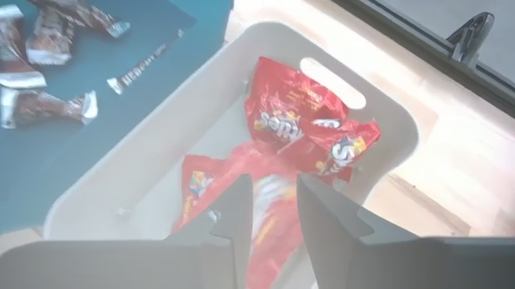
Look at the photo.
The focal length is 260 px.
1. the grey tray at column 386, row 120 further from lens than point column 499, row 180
nope
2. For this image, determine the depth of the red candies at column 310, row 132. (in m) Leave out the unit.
0.171
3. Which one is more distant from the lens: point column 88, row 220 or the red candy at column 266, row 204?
red candy at column 266, row 204
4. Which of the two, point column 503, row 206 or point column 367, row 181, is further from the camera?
point column 503, row 206
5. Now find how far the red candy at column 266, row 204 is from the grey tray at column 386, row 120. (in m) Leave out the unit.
0.102
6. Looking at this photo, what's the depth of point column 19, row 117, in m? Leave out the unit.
0.209
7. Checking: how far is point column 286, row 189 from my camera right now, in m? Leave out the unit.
0.193
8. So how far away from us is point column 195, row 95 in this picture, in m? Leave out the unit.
0.177
